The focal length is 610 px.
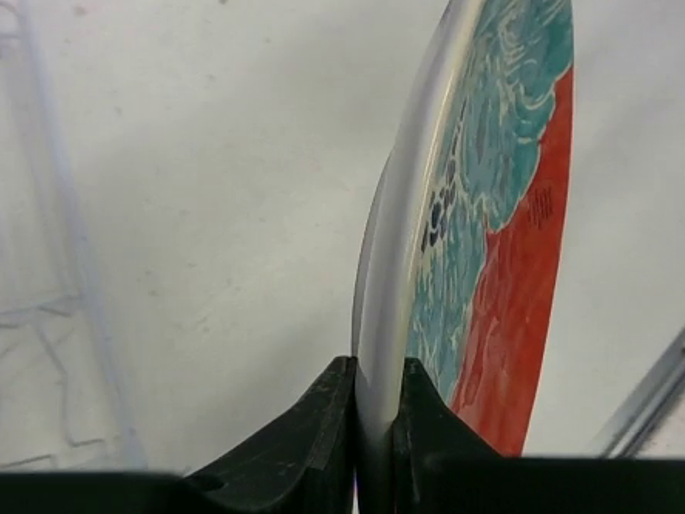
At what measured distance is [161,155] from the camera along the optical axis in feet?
1.553

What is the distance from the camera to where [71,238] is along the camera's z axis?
17.46 inches

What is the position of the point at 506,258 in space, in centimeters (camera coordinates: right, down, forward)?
(6.4, 0.1, 23.0)

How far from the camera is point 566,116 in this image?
9.74 inches

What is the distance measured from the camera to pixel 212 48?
1.655ft

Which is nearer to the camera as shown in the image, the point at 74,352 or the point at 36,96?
the point at 74,352

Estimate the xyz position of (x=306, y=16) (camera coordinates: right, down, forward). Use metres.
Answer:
(-0.029, -0.203, 0.532)

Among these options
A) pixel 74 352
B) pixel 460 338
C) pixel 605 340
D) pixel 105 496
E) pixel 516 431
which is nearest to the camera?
pixel 105 496

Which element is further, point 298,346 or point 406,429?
point 298,346

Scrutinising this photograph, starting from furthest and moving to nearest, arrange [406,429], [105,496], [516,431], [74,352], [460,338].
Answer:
[74,352]
[516,431]
[460,338]
[406,429]
[105,496]

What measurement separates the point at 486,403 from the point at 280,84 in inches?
14.43

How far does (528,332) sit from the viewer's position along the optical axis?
0.832 ft

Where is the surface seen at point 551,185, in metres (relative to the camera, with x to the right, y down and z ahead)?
(0.091, -0.031, 0.258)

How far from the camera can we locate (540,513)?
0.031 m

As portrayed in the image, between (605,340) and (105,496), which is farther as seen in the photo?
(605,340)

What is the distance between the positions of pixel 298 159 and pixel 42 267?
0.202m

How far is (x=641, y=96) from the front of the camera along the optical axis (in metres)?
0.605

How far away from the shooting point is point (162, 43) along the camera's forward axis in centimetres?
49.5

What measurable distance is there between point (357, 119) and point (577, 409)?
1.035 feet

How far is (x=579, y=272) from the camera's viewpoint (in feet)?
1.763

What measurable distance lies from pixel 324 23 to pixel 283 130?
10.8 cm

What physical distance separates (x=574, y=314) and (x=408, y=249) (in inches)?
18.28

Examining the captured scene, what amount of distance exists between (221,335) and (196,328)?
0.018m
